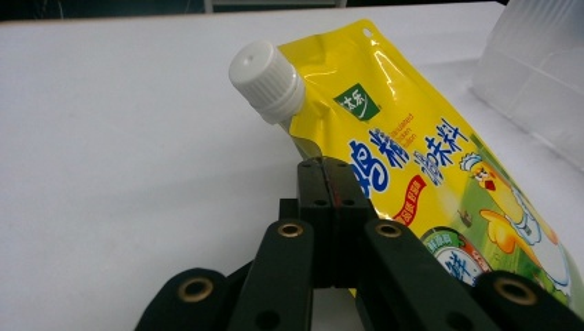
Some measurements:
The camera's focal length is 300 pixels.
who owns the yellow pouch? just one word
unknown
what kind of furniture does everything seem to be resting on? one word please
table
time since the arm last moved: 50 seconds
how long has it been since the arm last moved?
it's been 50 seconds since the arm last moved.
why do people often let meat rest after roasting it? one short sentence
resting lets the juices settle back into the meat so it stays moist.
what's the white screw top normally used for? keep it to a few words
sealing the pouch
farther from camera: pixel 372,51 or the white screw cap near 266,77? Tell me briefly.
Pixel 372,51.
